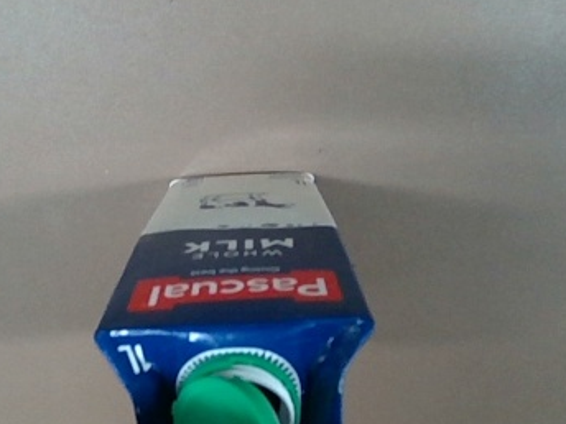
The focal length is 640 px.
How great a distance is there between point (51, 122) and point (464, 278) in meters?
0.237

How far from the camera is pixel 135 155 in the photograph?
0.331m

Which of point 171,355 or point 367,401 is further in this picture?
point 367,401

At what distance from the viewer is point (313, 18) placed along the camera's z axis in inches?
12.65

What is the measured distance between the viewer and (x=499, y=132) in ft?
1.122

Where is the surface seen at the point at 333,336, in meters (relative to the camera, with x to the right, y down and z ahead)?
(0.012, 0.030, 0.155)

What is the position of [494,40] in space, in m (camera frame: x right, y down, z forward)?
(0.102, -0.083, 0.330)

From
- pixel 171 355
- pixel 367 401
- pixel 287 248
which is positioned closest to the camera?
pixel 171 355

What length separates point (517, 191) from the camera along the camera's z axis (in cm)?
35.0

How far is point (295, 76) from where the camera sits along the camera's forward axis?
0.327 m

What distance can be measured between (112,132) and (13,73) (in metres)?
0.056

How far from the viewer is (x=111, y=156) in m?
0.330

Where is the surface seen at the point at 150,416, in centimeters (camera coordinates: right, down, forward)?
(-3.3, 5.2, 15.4)

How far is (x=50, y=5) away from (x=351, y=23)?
14.6 cm

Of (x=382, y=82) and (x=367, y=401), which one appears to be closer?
(x=382, y=82)

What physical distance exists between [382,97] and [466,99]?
0.042 metres

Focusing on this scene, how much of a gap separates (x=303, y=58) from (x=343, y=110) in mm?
33

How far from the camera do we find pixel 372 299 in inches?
14.15

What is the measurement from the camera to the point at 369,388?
374 millimetres

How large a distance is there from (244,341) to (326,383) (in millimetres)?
24

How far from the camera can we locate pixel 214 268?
186 millimetres

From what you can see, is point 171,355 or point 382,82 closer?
point 171,355

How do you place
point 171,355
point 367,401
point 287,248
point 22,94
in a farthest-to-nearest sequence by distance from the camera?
point 367,401 → point 22,94 → point 287,248 → point 171,355
